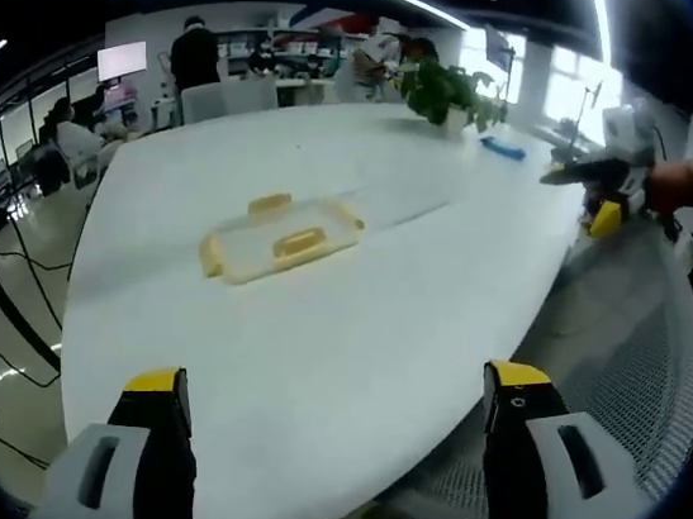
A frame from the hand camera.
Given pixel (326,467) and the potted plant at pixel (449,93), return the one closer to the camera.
Closer: pixel (326,467)
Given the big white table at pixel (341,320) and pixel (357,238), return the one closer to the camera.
Closer: the big white table at pixel (341,320)
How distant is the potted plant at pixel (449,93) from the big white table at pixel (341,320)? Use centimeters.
They're about 82.1 cm apart.
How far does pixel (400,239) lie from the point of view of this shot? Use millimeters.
It's 346 mm away.
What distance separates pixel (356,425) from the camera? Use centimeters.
17.0 cm or so.
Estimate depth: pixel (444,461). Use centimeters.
The depth is 14.7 cm.
